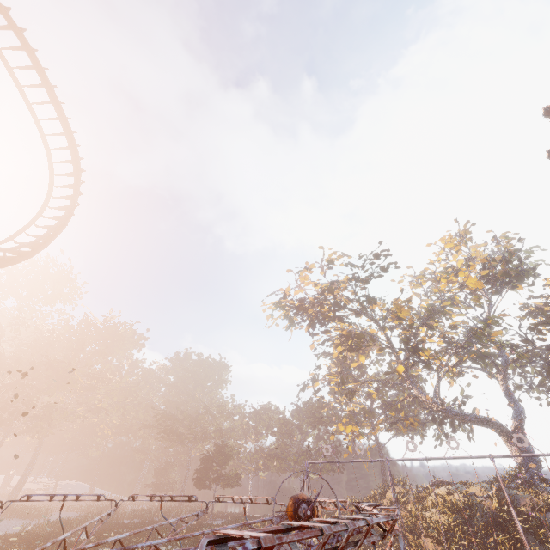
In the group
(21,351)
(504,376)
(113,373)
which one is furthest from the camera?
(113,373)

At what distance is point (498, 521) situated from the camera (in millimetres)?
19281

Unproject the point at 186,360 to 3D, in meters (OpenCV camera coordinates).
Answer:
(-24.96, 24.23, 77.94)

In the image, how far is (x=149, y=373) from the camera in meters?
72.8

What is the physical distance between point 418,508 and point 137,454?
71.8 meters

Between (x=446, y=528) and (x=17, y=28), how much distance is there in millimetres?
40600

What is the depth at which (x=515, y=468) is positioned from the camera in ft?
84.5

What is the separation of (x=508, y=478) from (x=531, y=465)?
454 inches

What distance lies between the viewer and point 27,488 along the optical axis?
68125mm

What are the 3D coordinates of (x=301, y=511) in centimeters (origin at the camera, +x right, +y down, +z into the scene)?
(40, 358, 416)

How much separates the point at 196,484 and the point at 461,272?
150 feet

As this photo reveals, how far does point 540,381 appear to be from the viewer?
132ft

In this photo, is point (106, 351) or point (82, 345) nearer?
point (82, 345)

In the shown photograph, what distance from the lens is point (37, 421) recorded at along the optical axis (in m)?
44.2

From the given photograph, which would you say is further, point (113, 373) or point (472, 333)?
point (113, 373)

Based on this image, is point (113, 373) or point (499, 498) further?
point (113, 373)

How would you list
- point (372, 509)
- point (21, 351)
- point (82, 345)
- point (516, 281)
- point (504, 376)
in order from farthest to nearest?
point (82, 345) > point (21, 351) > point (516, 281) > point (504, 376) > point (372, 509)

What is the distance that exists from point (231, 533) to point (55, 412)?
6136 centimetres

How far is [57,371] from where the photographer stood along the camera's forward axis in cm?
4741

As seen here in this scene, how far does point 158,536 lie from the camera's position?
21.8 meters

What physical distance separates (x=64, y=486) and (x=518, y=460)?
10746cm

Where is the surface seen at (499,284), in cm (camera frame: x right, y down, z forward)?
(3151, 139, 3856)

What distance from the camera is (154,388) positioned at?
2963 inches
